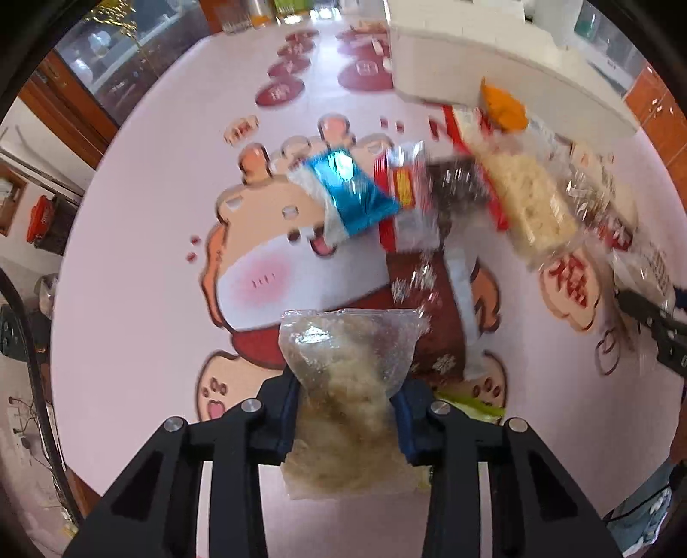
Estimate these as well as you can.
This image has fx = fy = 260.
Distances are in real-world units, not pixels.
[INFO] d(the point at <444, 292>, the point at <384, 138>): 136mm
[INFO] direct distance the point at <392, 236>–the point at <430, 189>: 41mm
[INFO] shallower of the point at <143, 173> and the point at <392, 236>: the point at <392, 236>
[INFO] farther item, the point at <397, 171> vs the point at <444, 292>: the point at <397, 171>
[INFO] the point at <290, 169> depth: 187mm
